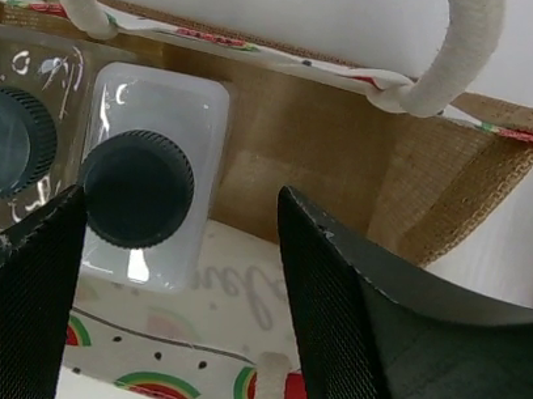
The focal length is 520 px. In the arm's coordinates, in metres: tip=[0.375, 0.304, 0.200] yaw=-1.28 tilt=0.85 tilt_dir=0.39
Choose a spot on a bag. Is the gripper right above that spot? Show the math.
Bag: pixel (409, 158)
Going straight down, the gripper lands at: (181, 190)
Offset right in the picture ≈ 0.101 m
Offset up in the picture ≈ 0.000 m
Picture right, in the arm's axes = (cos(yaw), sin(yaw)) = (cos(-1.28), sin(-1.28)) = (0.287, -0.958)
Picture up, in the arm's axes = (-sin(yaw), cos(yaw)) = (0.958, 0.287)
Move = offset right × picture right + offset up × picture up = 0.101 × (0.287, -0.958) + 0.000 × (0.958, 0.287) = (0.029, -0.097) m
Goal = tip + move = (0.375, 0.304) + (0.029, -0.097) = (0.404, 0.207) m
Length of the move = √(0.029² + (-0.097)²) = 0.101 m
Lined up (within 0.02 m)? 0.101 ≥ 0.02, so no
